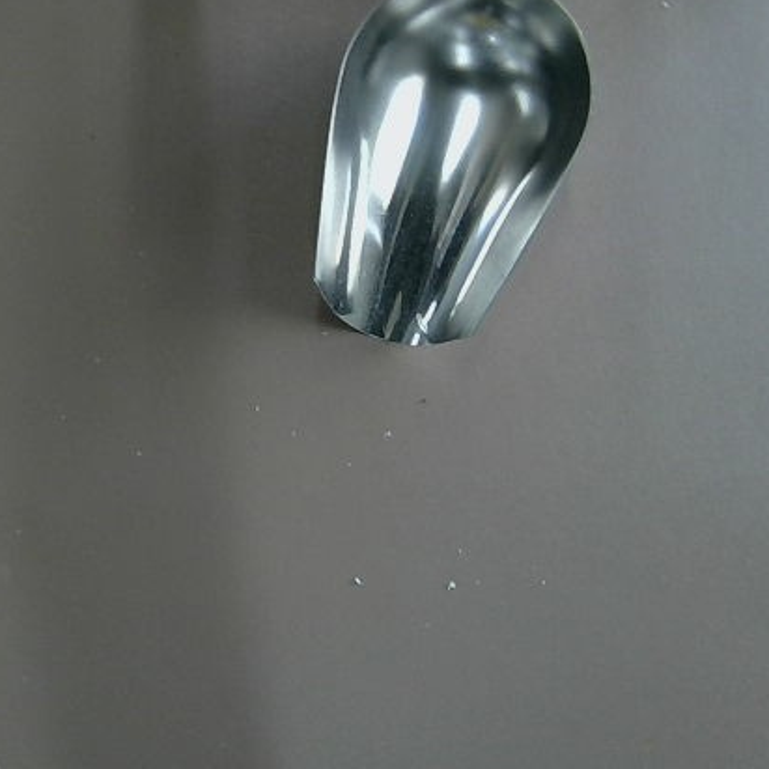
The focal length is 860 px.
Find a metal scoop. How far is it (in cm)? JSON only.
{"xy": [465, 83], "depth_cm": 34.6}
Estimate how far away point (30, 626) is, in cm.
36.6
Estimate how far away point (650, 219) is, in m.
0.367
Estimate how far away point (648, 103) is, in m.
0.370
